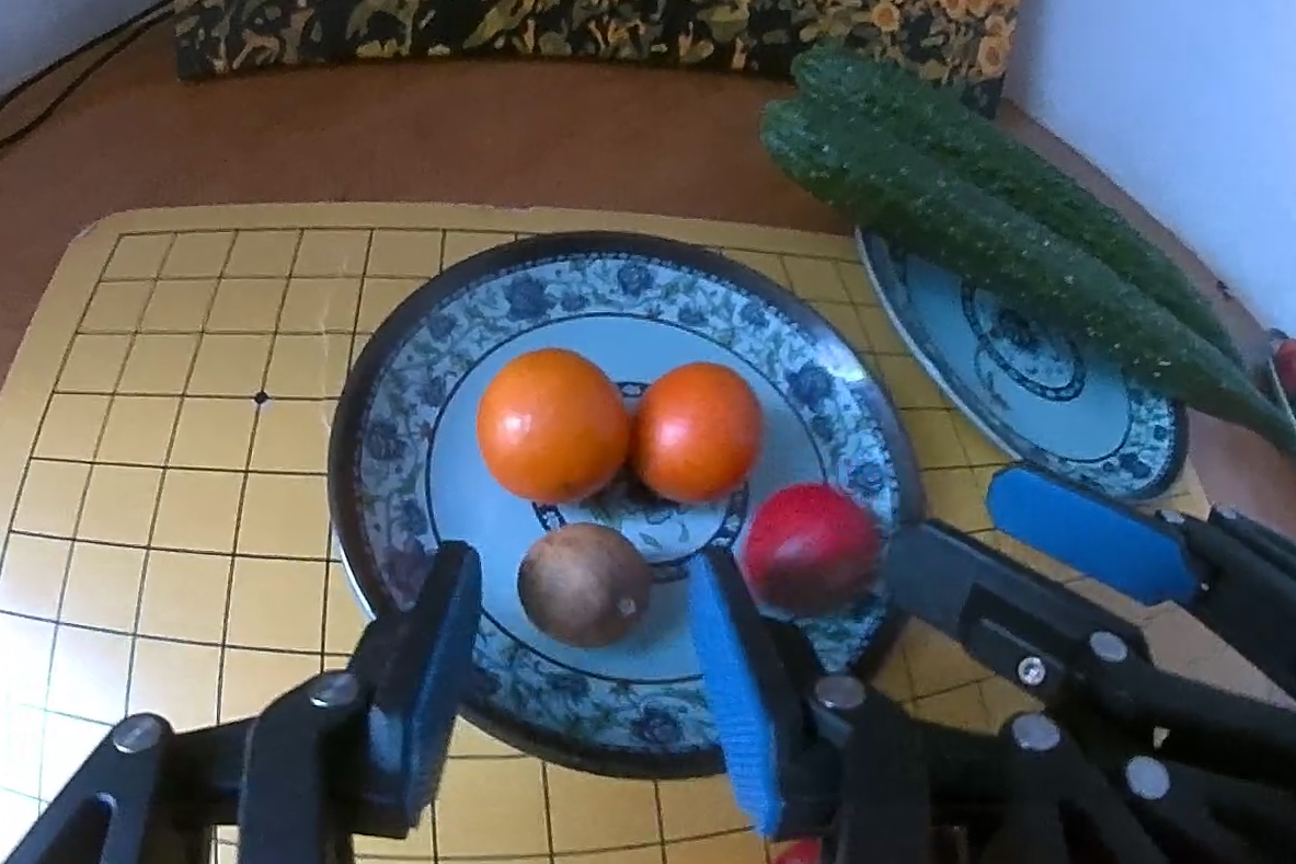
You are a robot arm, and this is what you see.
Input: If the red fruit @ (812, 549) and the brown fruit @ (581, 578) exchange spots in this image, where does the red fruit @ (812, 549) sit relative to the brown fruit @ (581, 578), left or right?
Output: left
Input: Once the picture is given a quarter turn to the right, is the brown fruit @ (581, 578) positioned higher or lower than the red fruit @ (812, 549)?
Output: higher
